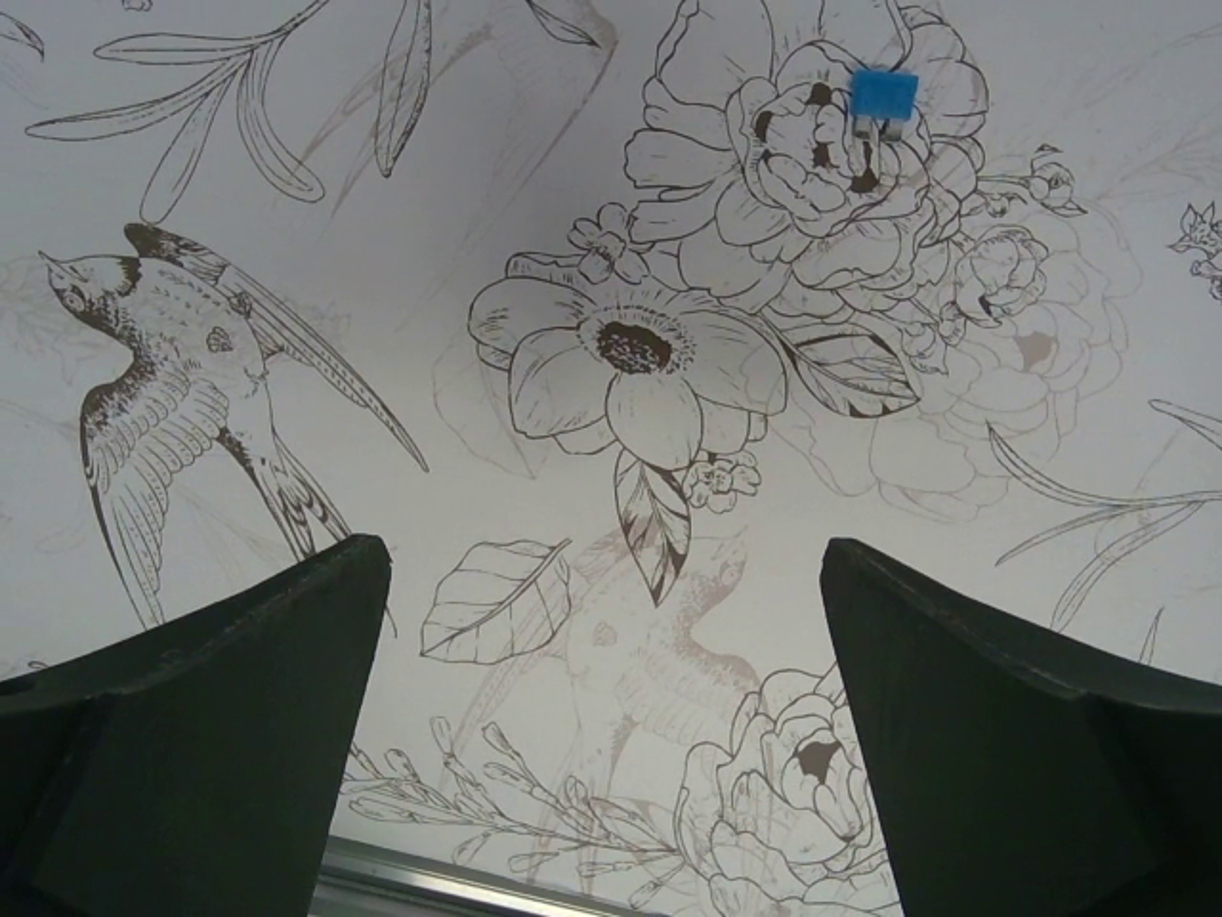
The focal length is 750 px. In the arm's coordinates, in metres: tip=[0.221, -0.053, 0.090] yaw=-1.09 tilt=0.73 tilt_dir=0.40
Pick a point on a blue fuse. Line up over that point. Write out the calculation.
Blue fuse: pixel (884, 94)
Where the gripper would land: (572, 477)
Offset right in the picture ≈ 0.093 m
Offset up in the picture ≈ 0.115 m
Picture right, in the arm's axes = (cos(yaw), sin(yaw)) = (cos(-1.09), sin(-1.09)) = (0.462, -0.887)
Picture up, in the arm's axes = (-sin(yaw), cos(yaw)) = (0.887, 0.462)
Move = offset right · picture right + offset up · picture up = 0.093 · (0.462, -0.887) + 0.115 · (0.887, 0.462) = (0.145, -0.029) m
Target = tip + move = (0.221, -0.053) + (0.145, -0.029) = (0.366, -0.082) m
Distance to move = √(0.145² + (-0.029)²) = 0.148 m
Already lined up (within 0.02 m)? 0.148 ≥ 0.02, so no
